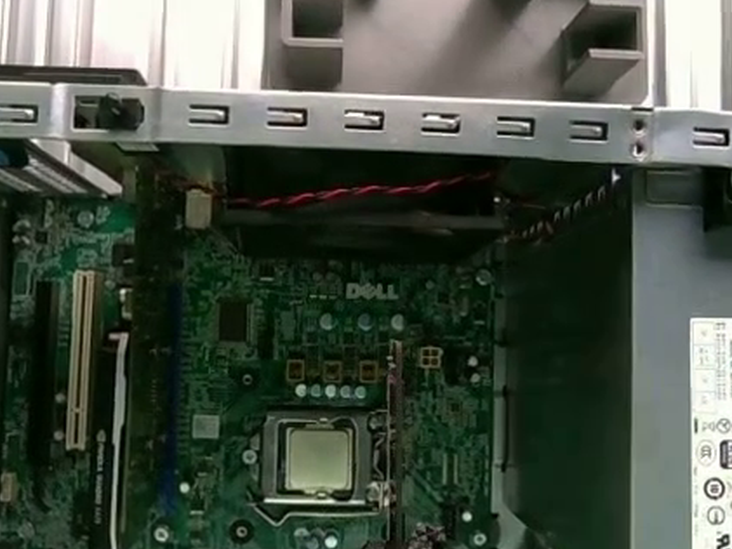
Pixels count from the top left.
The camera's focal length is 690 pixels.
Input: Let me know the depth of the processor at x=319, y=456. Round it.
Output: Roughly 0.34 meters.
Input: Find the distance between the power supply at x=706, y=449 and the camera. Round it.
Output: I'd estimate 0.21 meters.
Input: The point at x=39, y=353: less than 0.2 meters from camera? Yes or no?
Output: No.
